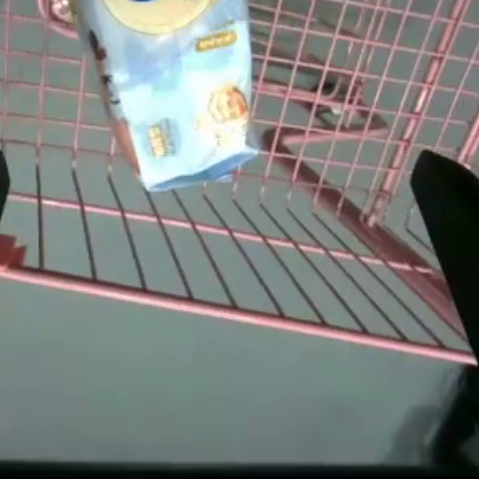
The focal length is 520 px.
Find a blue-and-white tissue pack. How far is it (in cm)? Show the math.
Position in the image: (165, 41)
Endpoints: (92, 46), (249, 25)
Span in pixels = √((249 - 92)² + (46 - 25)²) = 158 px
True span ≈ 7.5 cm
Distance = focal length · true span / span in pixels = 520 · 7.5 / 158 = 24.7 cm
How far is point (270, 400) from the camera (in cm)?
143.1
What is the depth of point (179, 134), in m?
0.268
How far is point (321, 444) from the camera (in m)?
1.530
